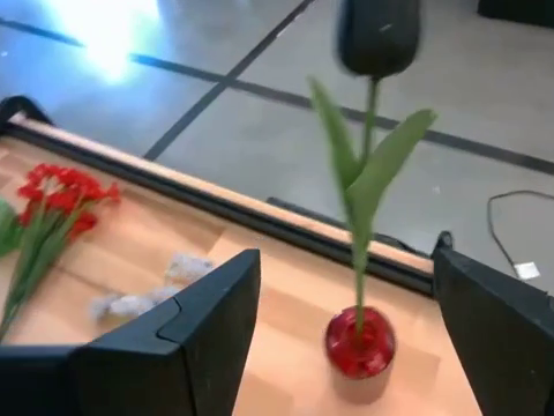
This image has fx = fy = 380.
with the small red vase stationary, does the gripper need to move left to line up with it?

no

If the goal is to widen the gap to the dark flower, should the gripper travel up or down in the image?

down

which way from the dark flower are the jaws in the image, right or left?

left

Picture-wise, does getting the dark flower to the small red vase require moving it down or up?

down

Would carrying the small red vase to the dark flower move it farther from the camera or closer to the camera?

closer

